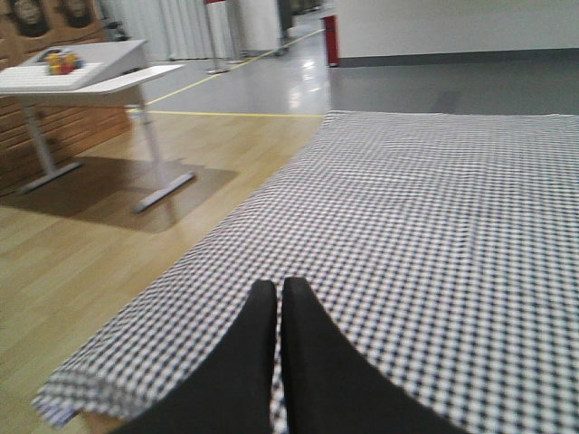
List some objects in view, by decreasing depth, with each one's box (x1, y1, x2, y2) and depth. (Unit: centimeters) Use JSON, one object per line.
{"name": "white folding table", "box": [0, 65, 196, 212], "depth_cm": 225.0}
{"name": "black and white checkered tablecloth", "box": [34, 112, 579, 434], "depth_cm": 91.3}

